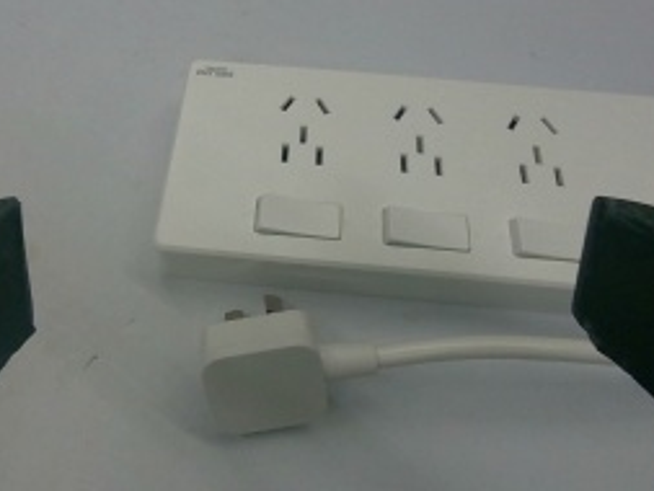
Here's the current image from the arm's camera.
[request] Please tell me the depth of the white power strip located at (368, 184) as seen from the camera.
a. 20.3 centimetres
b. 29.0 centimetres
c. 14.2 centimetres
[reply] a
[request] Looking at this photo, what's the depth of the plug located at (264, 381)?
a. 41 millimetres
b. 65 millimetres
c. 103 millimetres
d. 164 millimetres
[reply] d
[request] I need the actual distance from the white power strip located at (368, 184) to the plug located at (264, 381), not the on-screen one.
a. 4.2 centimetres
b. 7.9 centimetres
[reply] b
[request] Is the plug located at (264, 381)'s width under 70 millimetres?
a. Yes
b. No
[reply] a
